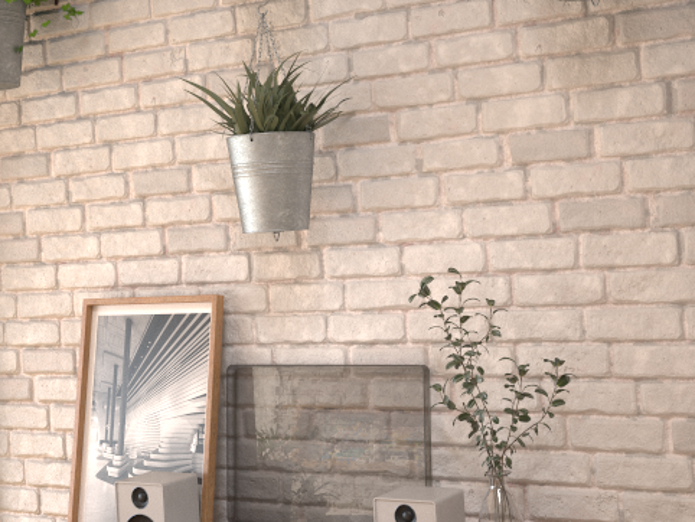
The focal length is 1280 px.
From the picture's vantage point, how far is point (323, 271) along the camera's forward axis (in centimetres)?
283

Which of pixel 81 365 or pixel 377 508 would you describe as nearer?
pixel 377 508

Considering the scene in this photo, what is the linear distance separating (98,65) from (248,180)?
2.45 ft

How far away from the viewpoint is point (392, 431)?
2735mm

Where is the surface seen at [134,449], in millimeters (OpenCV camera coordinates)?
(-495, 437, 3014)

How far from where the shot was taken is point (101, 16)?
3135mm

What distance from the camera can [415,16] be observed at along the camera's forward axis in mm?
2679

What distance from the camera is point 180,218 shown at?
3034 mm

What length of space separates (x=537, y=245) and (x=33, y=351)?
1.42 m

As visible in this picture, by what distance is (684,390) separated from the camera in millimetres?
2420

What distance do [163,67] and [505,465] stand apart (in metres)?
1.26

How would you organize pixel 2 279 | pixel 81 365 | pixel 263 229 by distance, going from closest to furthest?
pixel 263 229
pixel 81 365
pixel 2 279

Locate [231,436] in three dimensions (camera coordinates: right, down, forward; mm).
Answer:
(-264, 397, 2941)

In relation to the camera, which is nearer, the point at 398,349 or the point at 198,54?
the point at 398,349

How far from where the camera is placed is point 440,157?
267cm

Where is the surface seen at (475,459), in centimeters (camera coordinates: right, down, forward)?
(26, 41, 266)

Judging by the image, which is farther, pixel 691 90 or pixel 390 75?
pixel 390 75

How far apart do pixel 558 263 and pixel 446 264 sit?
0.82 ft

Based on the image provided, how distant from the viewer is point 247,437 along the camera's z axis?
9.62 feet

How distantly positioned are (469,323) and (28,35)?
1300mm

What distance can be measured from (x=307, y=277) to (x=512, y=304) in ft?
1.63

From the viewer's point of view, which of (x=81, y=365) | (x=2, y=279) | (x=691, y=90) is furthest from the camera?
(x=2, y=279)

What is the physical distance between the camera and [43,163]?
3257 millimetres
